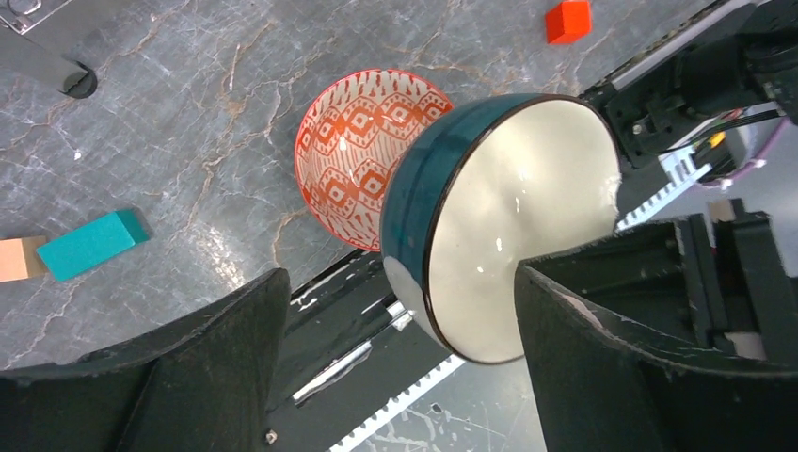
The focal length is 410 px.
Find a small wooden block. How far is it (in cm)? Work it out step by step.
Pixel: (21, 263)
Edges: (22, 239), (23, 278)
Span in the image = √((23 − 22)² + (278 − 239)²) = 39 px
Real span ≈ 2.4 cm
Depth = focal length × real span / span in the image = 410 × 2.4 / 39 = 25.2 cm
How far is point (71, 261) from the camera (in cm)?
25.1
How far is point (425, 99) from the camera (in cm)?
27.7
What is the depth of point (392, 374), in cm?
32.7
